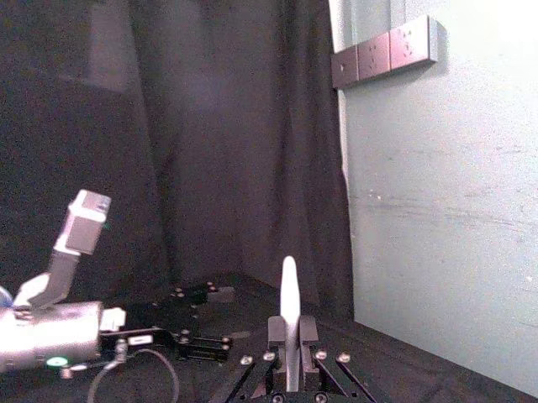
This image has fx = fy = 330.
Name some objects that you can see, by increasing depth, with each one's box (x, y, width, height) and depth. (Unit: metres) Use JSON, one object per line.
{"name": "black curtain", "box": [0, 0, 170, 304], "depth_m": 0.674}
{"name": "wall power socket", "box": [389, 15, 49, 55], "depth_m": 0.681}
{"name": "wall power socket", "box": [357, 33, 34, 48], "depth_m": 0.760}
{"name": "black curtain", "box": [130, 0, 222, 317], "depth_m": 0.830}

